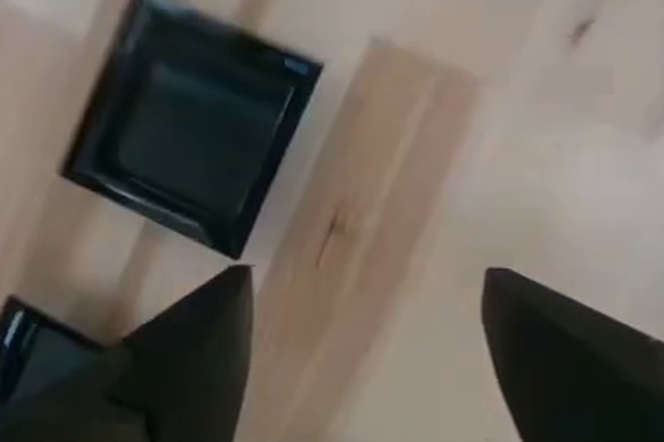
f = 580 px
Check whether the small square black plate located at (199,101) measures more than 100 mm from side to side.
no
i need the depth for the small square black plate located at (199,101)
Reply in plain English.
About 182 mm from the camera.
